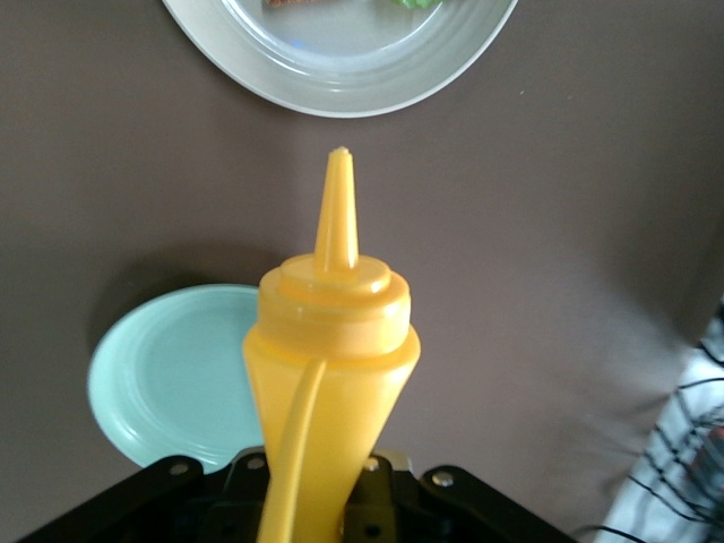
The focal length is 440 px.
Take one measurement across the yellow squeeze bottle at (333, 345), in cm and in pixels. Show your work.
Actual span ≈ 4.1 cm
Endpoints: (244, 352), (417, 339)
Apparent span = √((417 − 244)² + (352 − 339)²) = 173 px
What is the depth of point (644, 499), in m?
0.50
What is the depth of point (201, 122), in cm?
26.1
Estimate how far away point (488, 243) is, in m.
0.32
